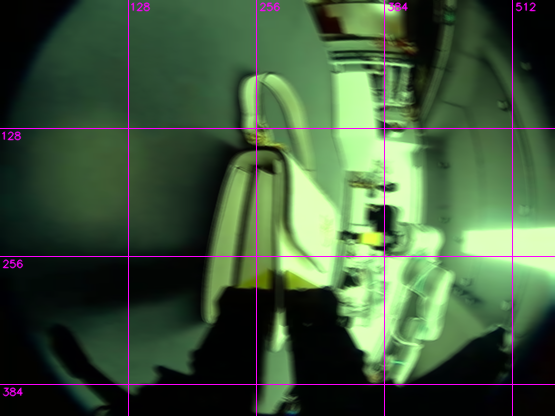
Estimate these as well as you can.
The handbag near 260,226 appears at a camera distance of 12 cm.
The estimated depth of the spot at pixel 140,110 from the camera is 6 cm.
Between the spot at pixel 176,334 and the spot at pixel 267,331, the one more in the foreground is the spot at pixel 267,331.
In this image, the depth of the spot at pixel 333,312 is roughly 7 cm.
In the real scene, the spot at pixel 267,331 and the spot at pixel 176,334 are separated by 8 cm, point to point.
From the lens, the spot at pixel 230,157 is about 14 cm away.
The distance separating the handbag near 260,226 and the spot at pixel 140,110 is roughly 10 cm.
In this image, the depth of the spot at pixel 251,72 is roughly 14 cm.
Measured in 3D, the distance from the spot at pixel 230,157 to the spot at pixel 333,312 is 12 cm.
